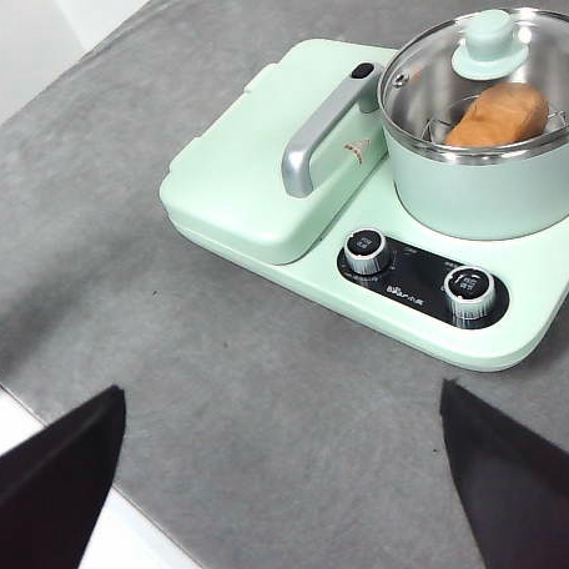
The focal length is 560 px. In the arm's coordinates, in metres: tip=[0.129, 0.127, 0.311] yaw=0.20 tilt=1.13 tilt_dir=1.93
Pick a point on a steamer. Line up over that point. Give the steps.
Steamer: pixel (492, 157)
Going straight down, the gripper lands: below the image
Offset right in the image ≈ 0.091 m
Offset up in the image ≈ 0.235 m
Image right, in the arm's axes = (cos(yaw), sin(yaw)) = (cos(0.20), sin(0.20)) = (0.980, 0.199)
Image up, in the arm's axes = (-sin(yaw), cos(yaw)) = (-0.199, 0.980)
Move = offset right * image right + offset up * image up = 0.091 * (0.980, 0.199) + 0.235 * (-0.199, 0.980) = (0.042, 0.248) m
New position = tip + move = (0.129, 0.127) + (0.042, 0.248) = (0.171, 0.375) m
Length of the move = sqrt(0.042^2 + 0.248^2) = 0.252 m
Lined up already (within 0.02 m)? 0.252 >= 0.02, so no
